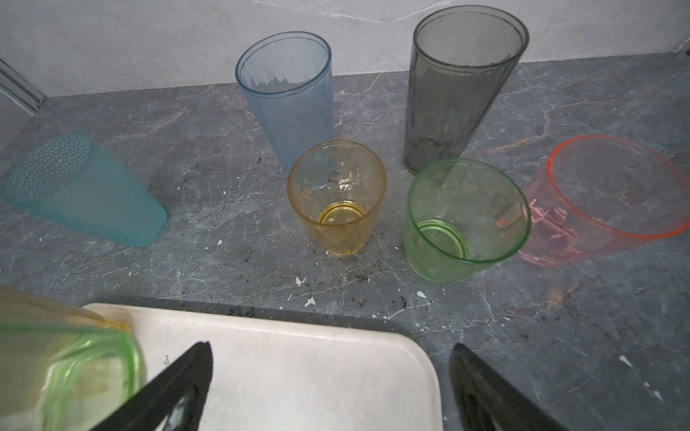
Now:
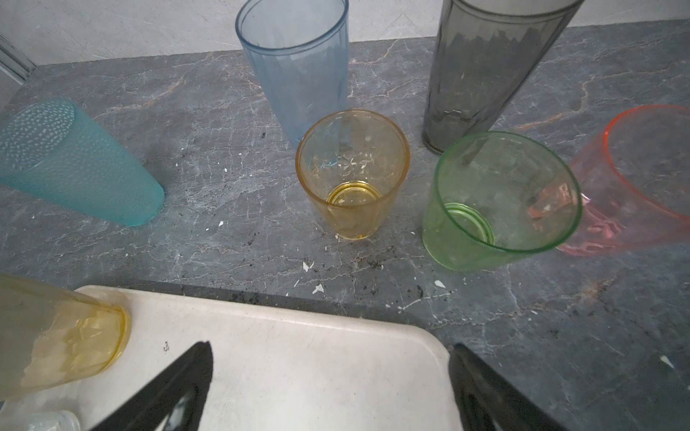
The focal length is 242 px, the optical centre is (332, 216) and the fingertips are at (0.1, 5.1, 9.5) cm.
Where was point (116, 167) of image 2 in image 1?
[125, 192]
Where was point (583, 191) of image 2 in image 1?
[540, 207]
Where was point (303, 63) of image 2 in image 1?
[294, 103]
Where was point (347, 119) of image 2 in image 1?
[333, 148]
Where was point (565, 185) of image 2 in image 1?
[518, 203]
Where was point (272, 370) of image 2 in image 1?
[267, 379]
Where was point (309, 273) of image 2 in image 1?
[301, 287]
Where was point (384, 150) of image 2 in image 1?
[367, 174]
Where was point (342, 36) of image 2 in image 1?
[327, 80]
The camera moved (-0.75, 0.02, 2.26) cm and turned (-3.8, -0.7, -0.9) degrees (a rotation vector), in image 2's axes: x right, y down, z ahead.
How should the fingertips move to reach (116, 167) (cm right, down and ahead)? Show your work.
Match in image 1: (125, 192)
Lens distortion: small, but non-square pixels can throw off triangulation
Depth ≈ 23.2 cm
Right of the camera ≈ -20.7 cm
Down from the camera ≈ -4.4 cm
Offset = (right, down, depth) - fingertips = (-20.7, -4.4, 23.2) - (0.1, 5.1, 9.5) = (-20.8, -9.5, 13.7) cm
Would closing now pinch that exact spot? no
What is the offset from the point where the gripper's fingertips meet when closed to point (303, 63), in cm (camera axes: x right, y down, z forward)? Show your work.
Match in image 1: (294, 103)
Lens distortion: small
Without the rotation = (294, 103) rotated by (3.8, 0.7, 0.9) degrees = (298, 82)
Shift in y = 82 - 63 = 19 px
Pixels from centre = 82 - 216 = -134 px
Depth = (focal length · move down - pixels from centre · move ahead) / shift = (242 · 0.02 - (-134) · 2.26) / 19 = (4.84 - (-302.84)) / 19 = 307.68 / 19 = 16.2 cm
Right of the camera ≈ -1.9 cm
Down from the camera ≈ -9.6 cm
Offset = (right, down, depth) - fingertips = (-1.9, -9.6, 16.2) - (0.1, 5.1, 9.5) = (-2.0, -14.7, 6.7) cm
Would closing now pinch that exact spot? no
